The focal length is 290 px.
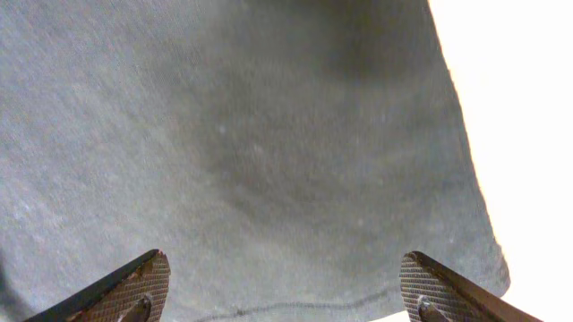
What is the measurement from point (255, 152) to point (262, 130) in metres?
0.012

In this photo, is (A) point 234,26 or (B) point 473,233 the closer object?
(A) point 234,26

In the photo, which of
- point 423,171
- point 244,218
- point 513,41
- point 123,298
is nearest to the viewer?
point 123,298

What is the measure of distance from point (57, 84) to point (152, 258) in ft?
0.335

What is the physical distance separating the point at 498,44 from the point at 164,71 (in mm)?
129

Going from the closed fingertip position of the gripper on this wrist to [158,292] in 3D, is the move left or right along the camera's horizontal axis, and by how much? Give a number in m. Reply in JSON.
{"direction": "left", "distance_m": 0.038}

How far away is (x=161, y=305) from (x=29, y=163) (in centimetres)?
12.8

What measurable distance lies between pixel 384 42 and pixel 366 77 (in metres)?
0.014

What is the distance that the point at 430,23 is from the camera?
0.103 metres

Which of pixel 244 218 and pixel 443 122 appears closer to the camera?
pixel 443 122

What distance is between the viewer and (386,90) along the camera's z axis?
116 mm

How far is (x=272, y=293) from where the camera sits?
0.188m

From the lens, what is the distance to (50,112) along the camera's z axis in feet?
0.456

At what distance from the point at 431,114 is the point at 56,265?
252mm

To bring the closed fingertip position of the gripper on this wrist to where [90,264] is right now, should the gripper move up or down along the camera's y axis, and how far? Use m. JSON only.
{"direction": "down", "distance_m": 0.036}

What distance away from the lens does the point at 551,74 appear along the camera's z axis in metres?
0.106

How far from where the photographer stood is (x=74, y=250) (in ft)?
0.624

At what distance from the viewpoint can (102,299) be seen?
6.2cm

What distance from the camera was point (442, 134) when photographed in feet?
0.400

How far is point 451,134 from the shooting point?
4.78 inches

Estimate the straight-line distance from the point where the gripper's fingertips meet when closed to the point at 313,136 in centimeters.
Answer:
5.9

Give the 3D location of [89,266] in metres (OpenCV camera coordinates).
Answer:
(-0.133, 0.073, 0.197)

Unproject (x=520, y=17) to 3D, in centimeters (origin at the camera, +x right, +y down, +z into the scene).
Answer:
(8.1, -4.9, 9.9)

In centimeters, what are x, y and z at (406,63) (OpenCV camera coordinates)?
(4.6, -3.7, 11.0)

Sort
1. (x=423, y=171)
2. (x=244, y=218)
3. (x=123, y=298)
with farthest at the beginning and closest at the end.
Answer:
(x=244, y=218), (x=423, y=171), (x=123, y=298)

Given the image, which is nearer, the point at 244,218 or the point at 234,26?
the point at 234,26

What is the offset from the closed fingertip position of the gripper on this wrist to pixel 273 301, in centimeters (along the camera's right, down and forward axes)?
(-0.7, 6.0, 9.8)
